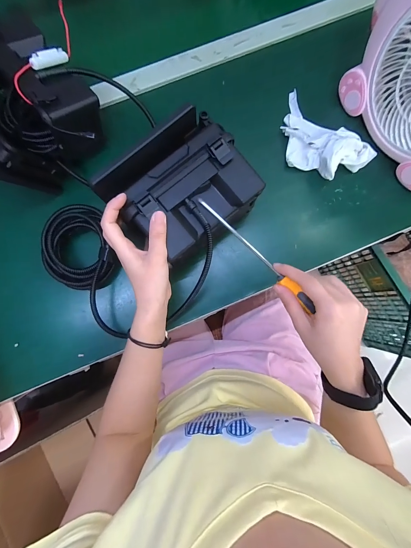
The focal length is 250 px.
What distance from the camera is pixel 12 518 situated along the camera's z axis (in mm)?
810

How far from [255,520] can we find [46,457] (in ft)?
3.872

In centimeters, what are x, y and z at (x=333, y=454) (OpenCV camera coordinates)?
(12.0, 16.9, 23.1)

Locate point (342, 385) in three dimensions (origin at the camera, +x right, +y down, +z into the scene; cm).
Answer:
(15.8, 12.9, 28.5)

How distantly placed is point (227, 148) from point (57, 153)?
0.830 ft

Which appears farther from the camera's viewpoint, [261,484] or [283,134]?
[283,134]

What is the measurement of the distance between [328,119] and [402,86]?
4.63 inches

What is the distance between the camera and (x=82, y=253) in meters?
0.417

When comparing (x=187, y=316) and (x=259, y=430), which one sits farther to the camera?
(x=187, y=316)

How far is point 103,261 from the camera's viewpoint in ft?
1.192

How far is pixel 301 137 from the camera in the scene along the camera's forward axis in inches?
16.16

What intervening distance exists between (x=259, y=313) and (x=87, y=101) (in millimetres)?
475

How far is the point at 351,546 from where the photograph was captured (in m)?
0.159

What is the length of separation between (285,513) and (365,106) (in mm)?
535

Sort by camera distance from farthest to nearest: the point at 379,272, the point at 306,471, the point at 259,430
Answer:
1. the point at 379,272
2. the point at 259,430
3. the point at 306,471

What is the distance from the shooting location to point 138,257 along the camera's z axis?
300 mm

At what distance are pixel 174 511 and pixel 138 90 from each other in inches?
22.11

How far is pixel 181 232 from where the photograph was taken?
31.0 cm

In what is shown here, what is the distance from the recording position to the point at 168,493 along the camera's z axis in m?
0.201

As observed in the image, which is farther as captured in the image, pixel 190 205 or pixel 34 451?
pixel 34 451

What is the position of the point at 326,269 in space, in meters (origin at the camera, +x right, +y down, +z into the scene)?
(0.510, -0.017, 1.038)

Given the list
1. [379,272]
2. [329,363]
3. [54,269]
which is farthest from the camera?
[379,272]

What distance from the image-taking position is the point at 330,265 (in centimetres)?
100.6
